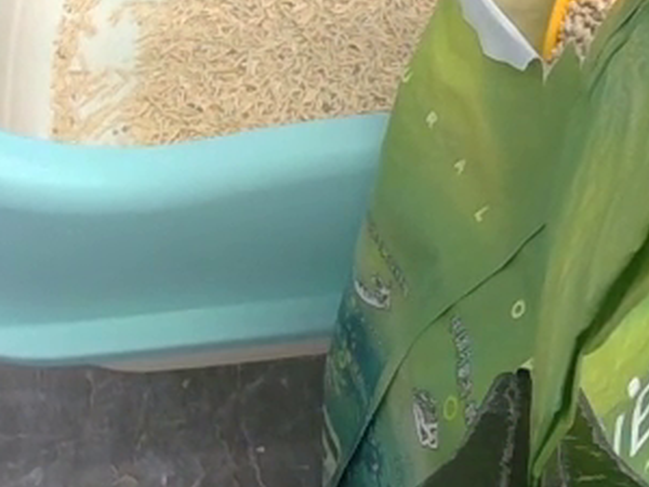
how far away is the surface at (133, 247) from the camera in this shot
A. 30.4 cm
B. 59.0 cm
A
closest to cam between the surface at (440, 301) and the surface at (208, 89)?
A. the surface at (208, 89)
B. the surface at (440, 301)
B
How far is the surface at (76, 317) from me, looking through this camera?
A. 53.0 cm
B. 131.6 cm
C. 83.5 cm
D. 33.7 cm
D
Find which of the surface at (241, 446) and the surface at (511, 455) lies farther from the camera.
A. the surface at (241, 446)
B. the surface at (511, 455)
A
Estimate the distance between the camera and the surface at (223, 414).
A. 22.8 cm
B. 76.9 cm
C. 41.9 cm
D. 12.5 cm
C
